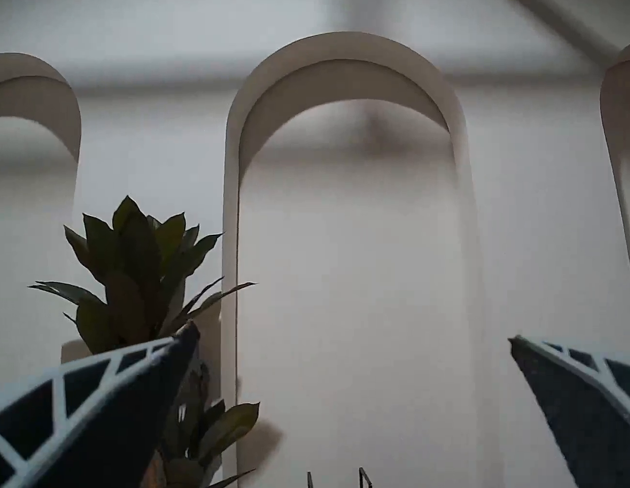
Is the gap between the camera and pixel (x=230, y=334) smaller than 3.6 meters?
Yes
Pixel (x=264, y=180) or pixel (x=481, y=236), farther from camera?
As for pixel (x=264, y=180) and pixel (x=481, y=236), the farther away is pixel (x=264, y=180).
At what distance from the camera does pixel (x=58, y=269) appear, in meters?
The camera sees pixel (x=58, y=269) at a depth of 1.65 meters.
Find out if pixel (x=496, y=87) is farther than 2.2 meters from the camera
No
